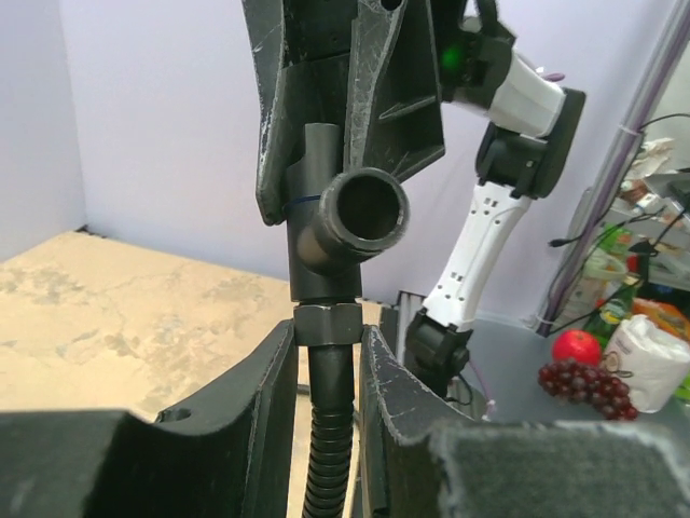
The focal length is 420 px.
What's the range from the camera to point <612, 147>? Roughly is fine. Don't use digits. Seventy-one centimetres.
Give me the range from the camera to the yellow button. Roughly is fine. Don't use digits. Yellow button not visible.
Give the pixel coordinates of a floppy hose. <327, 453>
